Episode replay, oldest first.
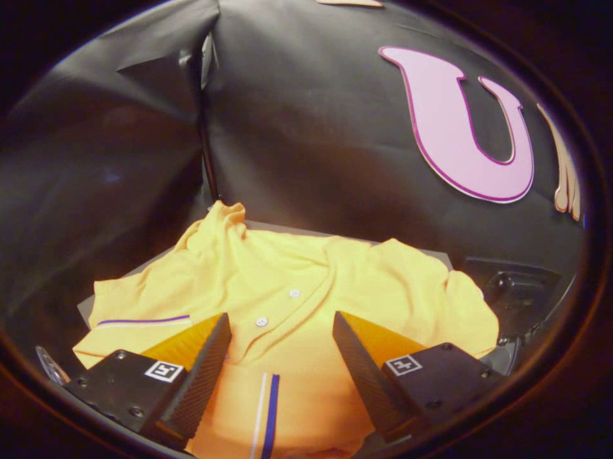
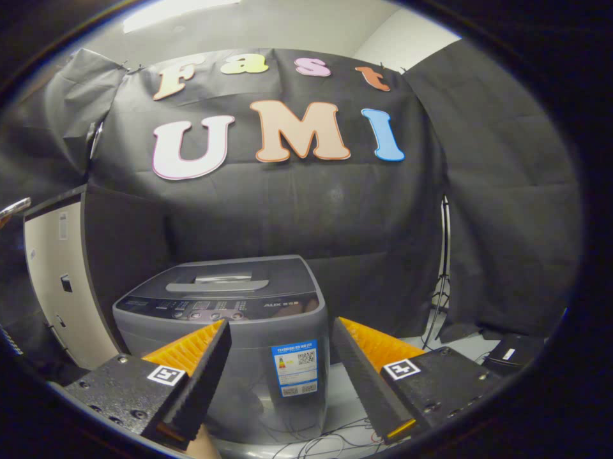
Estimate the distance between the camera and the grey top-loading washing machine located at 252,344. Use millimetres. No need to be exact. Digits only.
220

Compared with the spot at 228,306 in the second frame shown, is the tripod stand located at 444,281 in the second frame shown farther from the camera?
yes

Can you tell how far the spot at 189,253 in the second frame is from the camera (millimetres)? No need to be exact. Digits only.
589

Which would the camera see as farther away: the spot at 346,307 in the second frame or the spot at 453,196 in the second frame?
spot at 453,196 in the second frame

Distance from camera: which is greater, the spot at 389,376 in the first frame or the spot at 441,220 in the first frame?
spot at 441,220 in the first frame

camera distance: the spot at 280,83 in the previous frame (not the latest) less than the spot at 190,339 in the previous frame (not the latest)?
no

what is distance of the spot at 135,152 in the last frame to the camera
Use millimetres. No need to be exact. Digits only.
543

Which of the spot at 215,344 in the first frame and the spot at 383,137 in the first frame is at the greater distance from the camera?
spot at 383,137 in the first frame

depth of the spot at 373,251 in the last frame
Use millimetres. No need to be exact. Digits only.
752

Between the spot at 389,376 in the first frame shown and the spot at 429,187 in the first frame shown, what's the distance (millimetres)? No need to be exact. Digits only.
307

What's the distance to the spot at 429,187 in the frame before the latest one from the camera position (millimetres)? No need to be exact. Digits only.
281

